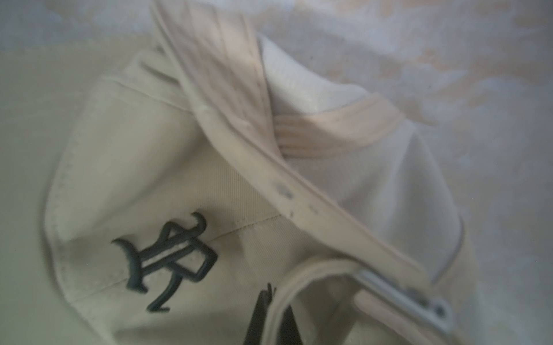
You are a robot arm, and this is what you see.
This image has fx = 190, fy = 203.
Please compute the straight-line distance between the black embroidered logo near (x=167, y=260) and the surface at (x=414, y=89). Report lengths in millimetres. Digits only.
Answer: 158
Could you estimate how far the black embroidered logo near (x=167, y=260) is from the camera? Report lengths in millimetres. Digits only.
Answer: 109
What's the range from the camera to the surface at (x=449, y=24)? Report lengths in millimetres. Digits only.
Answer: 95
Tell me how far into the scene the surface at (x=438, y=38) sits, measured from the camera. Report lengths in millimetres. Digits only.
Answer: 96
